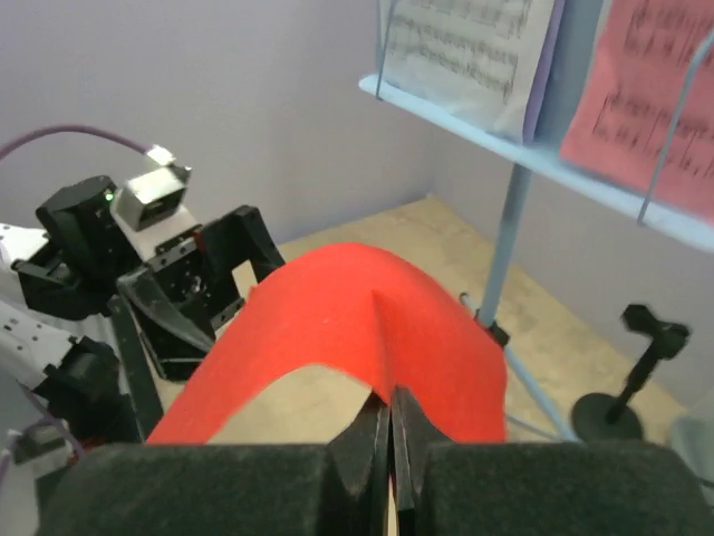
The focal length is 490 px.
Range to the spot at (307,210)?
105.1 cm

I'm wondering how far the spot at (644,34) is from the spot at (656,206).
9.6 cm

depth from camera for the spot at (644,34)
24.9 cm

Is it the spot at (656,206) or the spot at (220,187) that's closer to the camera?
The spot at (656,206)

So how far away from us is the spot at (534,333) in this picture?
83.9 cm

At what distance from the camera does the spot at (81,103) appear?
74.0 cm

